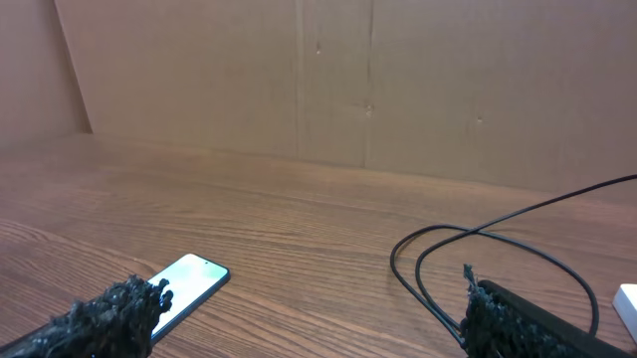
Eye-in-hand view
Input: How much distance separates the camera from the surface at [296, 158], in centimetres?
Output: 70.8
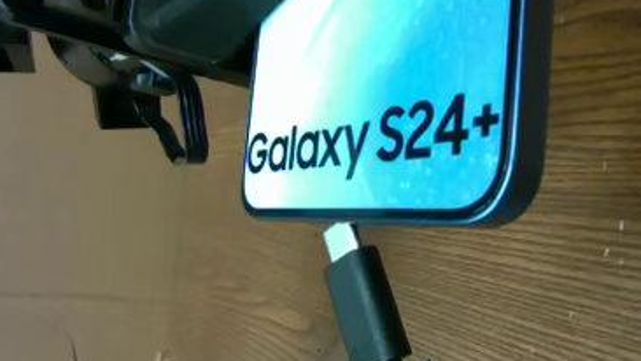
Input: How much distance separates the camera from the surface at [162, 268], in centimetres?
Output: 84.3
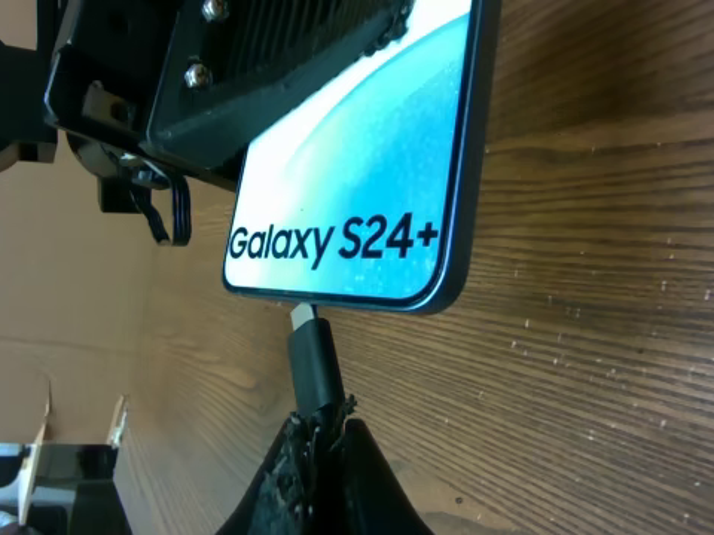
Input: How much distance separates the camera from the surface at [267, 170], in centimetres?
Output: 13.0
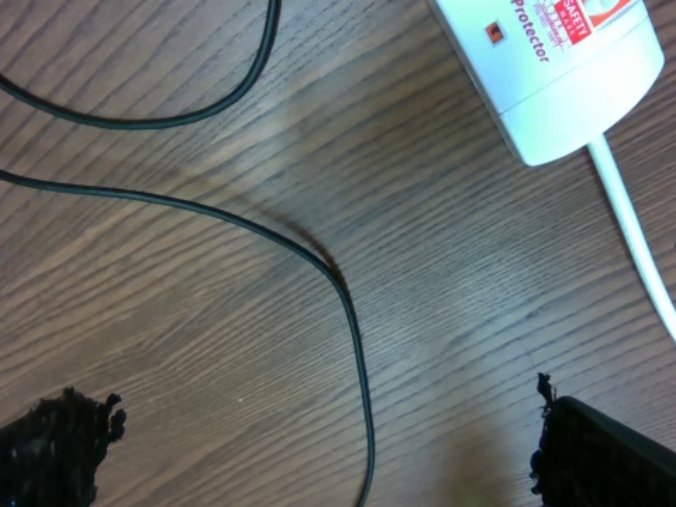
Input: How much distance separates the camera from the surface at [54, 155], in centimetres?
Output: 23.5
